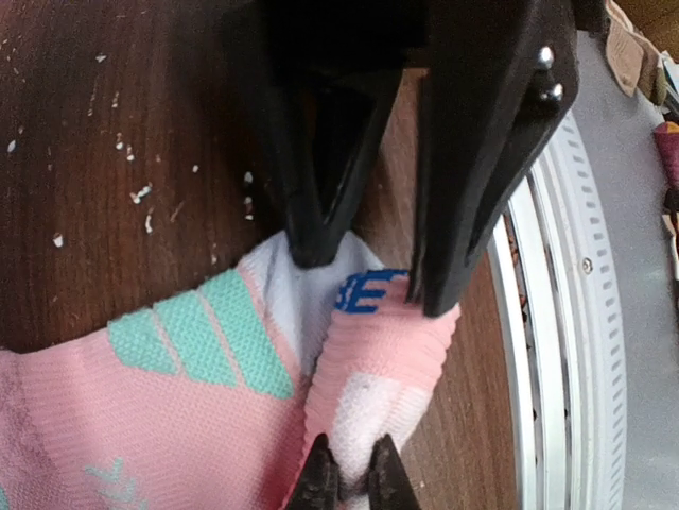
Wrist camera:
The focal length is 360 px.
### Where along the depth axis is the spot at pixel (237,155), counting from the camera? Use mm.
113 millimetres.

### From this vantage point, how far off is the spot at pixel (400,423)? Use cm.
9.3 centimetres.

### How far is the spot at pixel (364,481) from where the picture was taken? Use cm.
8.0 centimetres.

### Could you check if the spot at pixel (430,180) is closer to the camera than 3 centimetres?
No.

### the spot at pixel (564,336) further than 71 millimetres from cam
Yes.

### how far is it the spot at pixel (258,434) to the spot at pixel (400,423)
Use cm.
4.3 centimetres.

